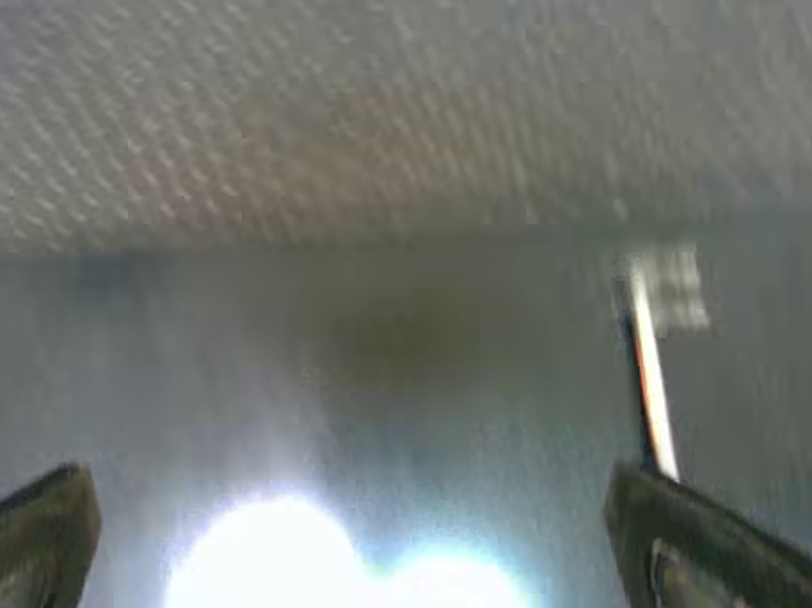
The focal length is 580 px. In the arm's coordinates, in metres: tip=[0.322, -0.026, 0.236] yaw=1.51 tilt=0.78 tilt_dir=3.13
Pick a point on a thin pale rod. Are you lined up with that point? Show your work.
Thin pale rod: pixel (652, 386)
Spot straight below the gripper: (376, 465)
Error right in the image ≈ 0.153 m
Error up in the image ≈ 0.045 m
Image right, in the arm's axes = (cos(yaw), sin(yaw)) = (cos(1.51), sin(1.51)) = (0.061, 0.998)
Image up, in the arm's axes = (-sin(yaw), cos(yaw)) = (-0.998, 0.061)
Move = error right × image right + error up × image up = 0.153 × (0.061, 0.998) + 0.045 × (-0.998, 0.061) = (-0.036, 0.155) m
Target = tip + move = (0.322, -0.026) + (-0.036, 0.155) = (0.286, 0.129) m
Length of the move = √((-0.036)² + 0.155²) = 0.159 m
Lined up (within 0.02 m)? 0.159 ≥ 0.02, so no
